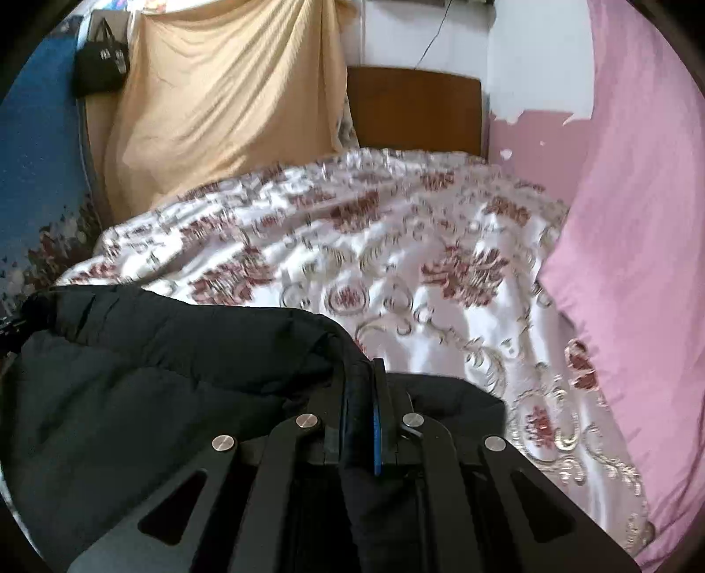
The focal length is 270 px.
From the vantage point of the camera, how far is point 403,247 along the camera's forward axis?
477 millimetres

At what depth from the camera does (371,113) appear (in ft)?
3.778

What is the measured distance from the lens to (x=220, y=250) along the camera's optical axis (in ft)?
1.559

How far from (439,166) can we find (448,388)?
1054mm

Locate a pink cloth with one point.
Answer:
(630,265)

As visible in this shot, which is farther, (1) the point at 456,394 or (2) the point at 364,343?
(2) the point at 364,343

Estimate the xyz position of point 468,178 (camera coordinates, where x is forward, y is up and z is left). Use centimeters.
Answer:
(77.0, 38.5, -37.1)

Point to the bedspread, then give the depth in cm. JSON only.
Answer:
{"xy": [397, 273], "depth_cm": 42.5}

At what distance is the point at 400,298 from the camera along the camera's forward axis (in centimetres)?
38.1

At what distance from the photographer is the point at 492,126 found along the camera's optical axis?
113.2 centimetres

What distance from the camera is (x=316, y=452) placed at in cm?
6.4

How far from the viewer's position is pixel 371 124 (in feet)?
3.890

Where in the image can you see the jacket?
(146, 384)

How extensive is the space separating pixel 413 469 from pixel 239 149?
3.559 feet

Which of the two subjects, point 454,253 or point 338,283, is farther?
point 454,253

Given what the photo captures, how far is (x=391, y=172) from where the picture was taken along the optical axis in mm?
985

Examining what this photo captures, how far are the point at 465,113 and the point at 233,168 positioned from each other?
3.873ft

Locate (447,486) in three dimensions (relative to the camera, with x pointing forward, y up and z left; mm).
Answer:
(49, -43, -21)

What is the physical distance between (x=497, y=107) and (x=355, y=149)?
0.818 meters

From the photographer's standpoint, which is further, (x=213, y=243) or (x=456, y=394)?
(x=213, y=243)
